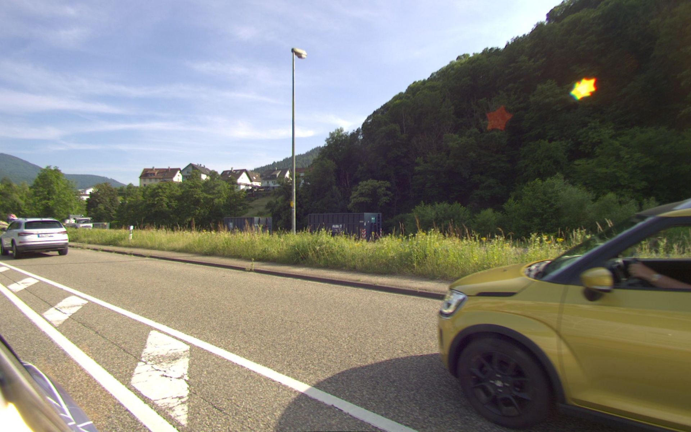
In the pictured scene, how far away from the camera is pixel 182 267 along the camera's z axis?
1120cm

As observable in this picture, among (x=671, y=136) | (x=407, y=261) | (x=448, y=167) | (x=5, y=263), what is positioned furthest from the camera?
(x=448, y=167)

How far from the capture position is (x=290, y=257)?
36.0 feet

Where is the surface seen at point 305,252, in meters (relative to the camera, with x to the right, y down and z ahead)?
(-1.05, 1.09, 10.68)

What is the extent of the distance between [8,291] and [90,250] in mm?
12551

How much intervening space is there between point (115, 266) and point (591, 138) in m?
78.8

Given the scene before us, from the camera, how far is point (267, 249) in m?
11.9

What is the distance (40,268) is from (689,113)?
87.8 m

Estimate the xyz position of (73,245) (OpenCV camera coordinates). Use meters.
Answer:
(-10.97, 1.23, 14.81)

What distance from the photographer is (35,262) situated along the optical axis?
14.1 m

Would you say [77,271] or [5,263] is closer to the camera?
[77,271]

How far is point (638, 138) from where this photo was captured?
185 ft

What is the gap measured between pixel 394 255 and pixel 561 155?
70.1 metres

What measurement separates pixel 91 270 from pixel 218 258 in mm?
3814

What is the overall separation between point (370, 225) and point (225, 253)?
62.8 feet

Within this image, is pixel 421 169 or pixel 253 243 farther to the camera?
pixel 421 169

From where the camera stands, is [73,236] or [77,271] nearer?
[77,271]

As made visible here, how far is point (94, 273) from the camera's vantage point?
10.5 metres

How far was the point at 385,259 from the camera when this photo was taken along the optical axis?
353 inches

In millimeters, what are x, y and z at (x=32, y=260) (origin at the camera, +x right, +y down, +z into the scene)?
(-13040, 1865, 15222)

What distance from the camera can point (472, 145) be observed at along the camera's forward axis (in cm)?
7686

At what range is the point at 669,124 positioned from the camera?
6632 cm

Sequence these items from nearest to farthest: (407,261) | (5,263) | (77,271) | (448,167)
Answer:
(407,261), (77,271), (5,263), (448,167)
